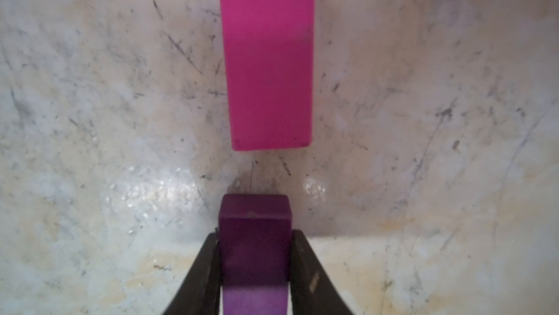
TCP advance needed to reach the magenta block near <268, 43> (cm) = 1.2
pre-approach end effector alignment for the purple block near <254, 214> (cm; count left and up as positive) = -0.1, 2.0
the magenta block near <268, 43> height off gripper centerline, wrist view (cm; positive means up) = 7.9
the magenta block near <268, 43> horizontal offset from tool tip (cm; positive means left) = -0.5
